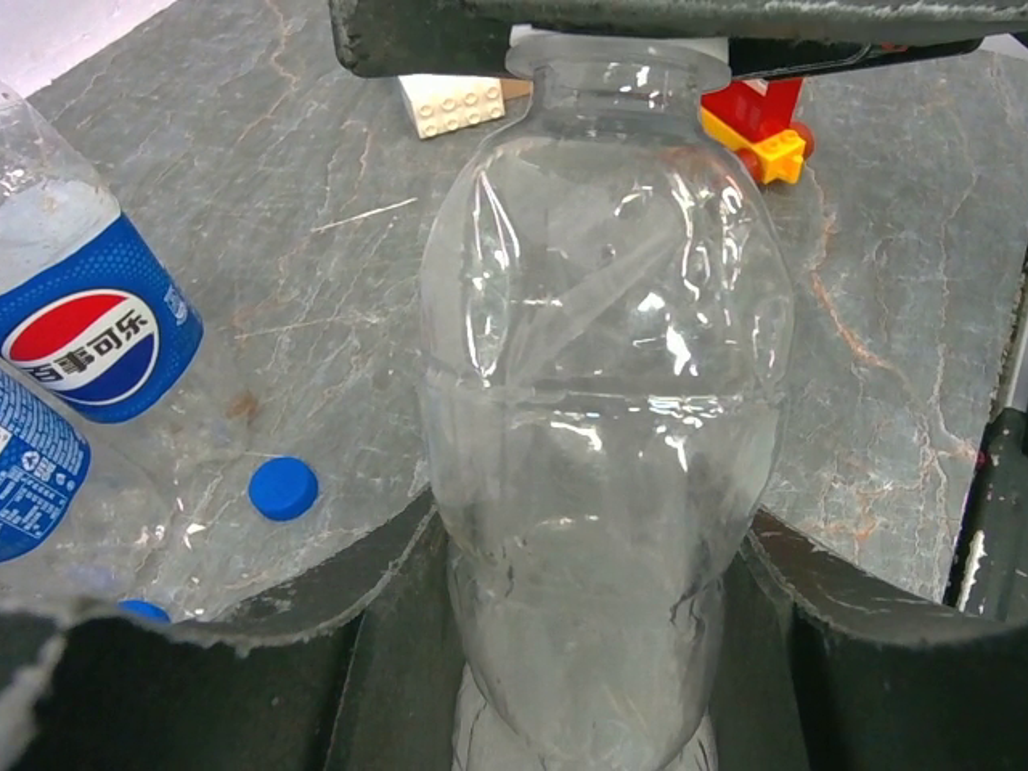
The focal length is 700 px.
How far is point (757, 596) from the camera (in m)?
0.088
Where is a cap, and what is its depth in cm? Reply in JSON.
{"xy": [286, 489], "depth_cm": 33.3}
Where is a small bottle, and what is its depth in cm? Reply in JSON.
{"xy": [34, 505], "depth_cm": 25.5}
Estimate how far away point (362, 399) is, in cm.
37.4
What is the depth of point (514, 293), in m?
0.086
